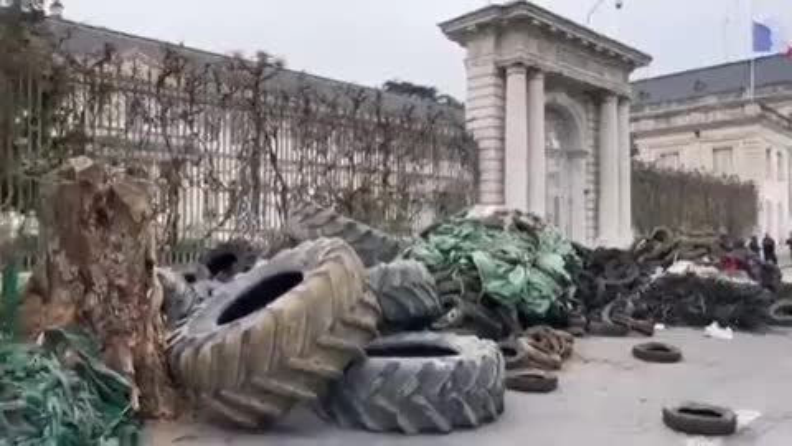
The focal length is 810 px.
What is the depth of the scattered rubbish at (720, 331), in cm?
875.8
